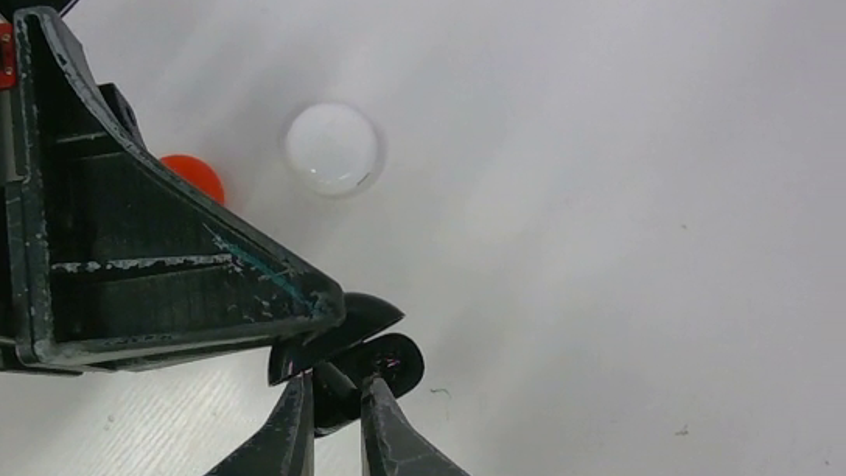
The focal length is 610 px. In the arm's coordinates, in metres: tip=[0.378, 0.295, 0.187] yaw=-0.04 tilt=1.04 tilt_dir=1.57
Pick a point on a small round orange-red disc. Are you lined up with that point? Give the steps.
Small round orange-red disc: pixel (201, 171)
Going straight down, the gripper lands at: (346, 393)
Gap right in the image ~ -0.086 m
Gap up in the image ~ 0.123 m
Image right, in the arm's axes = (cos(yaw), sin(yaw)) = (cos(-0.04), sin(-0.04)) = (0.999, -0.040)
Image up, in the arm's axes = (-sin(yaw), cos(yaw)) = (0.040, 0.999)
Move = gap right * image right + gap up * image up = -0.086 * (0.999, -0.040) + 0.123 * (0.040, 0.999) = (-0.081, 0.126) m
Target = tip + move = (0.378, 0.295) + (-0.081, 0.126) = (0.297, 0.421) m
Distance to move = sqrt((-0.081)**2 + 0.126**2) = 0.150 m
Lined up (within 0.02 m)? 0.150 >= 0.02, so no
